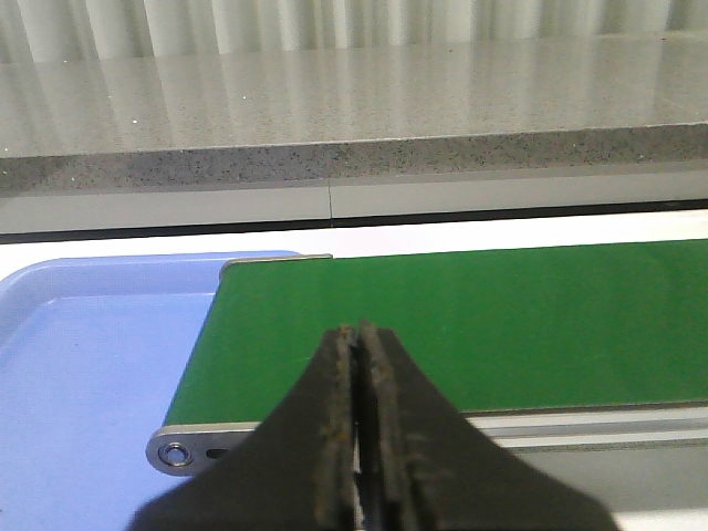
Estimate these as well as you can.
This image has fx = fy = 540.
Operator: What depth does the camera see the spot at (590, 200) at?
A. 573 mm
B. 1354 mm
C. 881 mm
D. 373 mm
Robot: A
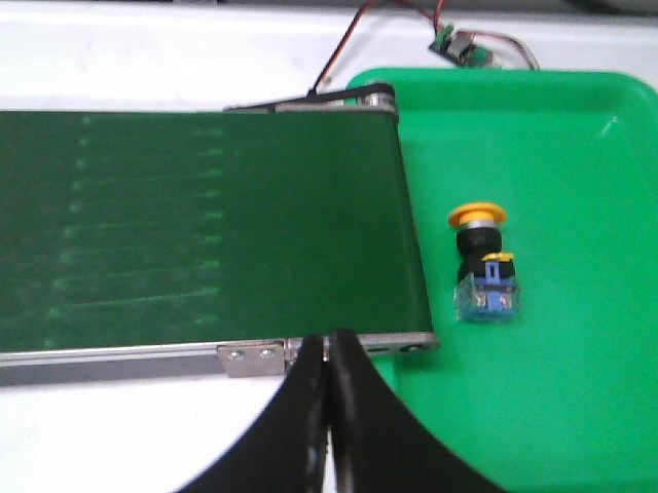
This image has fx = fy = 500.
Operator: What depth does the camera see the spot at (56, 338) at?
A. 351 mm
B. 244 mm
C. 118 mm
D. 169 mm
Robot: B
